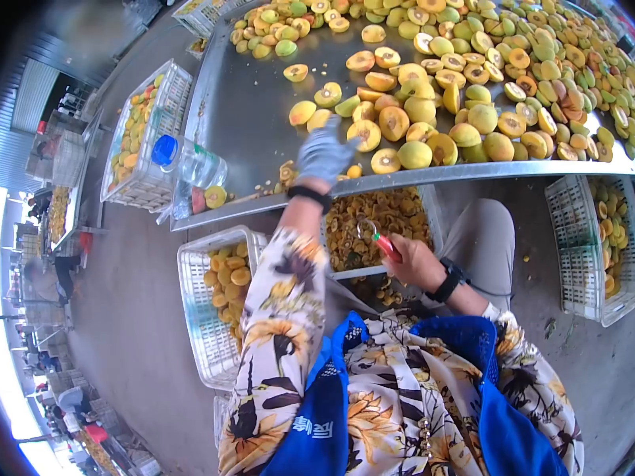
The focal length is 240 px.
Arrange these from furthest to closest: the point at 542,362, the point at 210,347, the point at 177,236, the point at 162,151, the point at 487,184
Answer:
the point at 177,236
the point at 210,347
the point at 487,184
the point at 162,151
the point at 542,362

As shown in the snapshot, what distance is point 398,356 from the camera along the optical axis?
0.28 meters

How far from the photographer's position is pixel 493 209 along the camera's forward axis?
38.5 centimetres

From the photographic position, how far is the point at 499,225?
372mm

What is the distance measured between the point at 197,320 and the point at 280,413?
2.396 ft

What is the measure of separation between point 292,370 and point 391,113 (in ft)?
1.51

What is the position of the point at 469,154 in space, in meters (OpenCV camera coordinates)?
(0.296, -0.169, 0.392)

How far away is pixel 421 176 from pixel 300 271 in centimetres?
26.2

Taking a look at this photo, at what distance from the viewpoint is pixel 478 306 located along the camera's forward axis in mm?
291

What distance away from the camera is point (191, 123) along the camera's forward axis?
2.120 ft

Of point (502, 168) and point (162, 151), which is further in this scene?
point (162, 151)

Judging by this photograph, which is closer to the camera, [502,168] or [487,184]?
[502,168]

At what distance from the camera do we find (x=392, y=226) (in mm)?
663

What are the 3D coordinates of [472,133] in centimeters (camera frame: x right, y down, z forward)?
(28.2, -19.8, 35.2)

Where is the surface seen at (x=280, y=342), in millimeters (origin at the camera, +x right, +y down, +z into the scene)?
(-44, 119, 257)

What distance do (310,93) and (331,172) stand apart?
1.356 feet

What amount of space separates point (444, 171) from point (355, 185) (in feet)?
0.54

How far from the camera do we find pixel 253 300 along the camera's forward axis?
0.30 m

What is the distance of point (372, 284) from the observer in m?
0.81

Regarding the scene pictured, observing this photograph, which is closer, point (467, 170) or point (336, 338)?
point (336, 338)

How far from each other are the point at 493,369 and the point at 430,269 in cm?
17.6

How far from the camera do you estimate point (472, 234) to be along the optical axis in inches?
15.54

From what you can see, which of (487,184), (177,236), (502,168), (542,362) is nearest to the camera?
(542,362)
